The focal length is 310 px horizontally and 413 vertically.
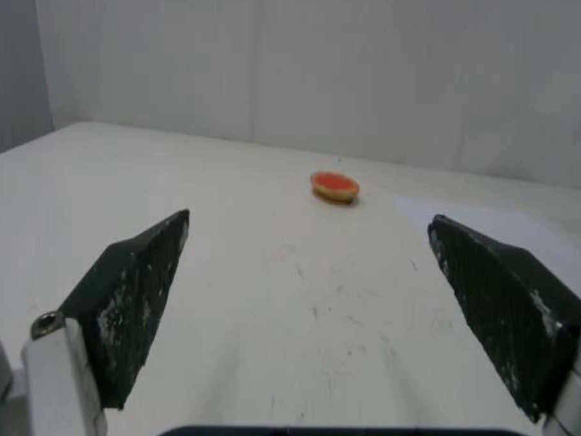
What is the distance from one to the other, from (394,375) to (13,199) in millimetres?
408

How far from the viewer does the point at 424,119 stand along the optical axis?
1.863ft

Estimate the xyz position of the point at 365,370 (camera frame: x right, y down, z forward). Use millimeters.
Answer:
(51, 79, 213)

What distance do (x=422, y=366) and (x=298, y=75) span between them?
0.42 meters

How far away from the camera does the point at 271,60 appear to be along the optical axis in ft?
1.72

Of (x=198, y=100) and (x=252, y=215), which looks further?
(x=198, y=100)

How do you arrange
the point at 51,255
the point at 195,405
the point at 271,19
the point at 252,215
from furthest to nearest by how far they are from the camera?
the point at 271,19 > the point at 252,215 > the point at 51,255 > the point at 195,405

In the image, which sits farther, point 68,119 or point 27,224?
point 68,119

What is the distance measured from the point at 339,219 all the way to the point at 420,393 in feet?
0.70

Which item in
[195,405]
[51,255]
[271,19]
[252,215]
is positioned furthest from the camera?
[271,19]

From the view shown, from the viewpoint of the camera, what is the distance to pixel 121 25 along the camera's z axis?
507 millimetres

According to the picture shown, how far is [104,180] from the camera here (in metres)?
0.40

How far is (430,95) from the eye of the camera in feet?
1.82

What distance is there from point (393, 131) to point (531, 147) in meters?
0.28

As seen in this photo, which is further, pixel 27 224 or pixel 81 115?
pixel 81 115

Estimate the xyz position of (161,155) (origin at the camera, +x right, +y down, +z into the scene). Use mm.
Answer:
(-202, -74, 484)

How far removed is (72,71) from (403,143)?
595 millimetres

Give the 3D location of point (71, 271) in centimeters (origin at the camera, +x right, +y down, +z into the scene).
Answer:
(-18.2, 3.4, 25.3)

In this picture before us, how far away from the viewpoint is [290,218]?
1.245 ft

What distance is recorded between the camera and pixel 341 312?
0.26 meters

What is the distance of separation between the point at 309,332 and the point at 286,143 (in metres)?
0.38

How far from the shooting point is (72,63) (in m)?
0.53

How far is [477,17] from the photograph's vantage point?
1.710ft
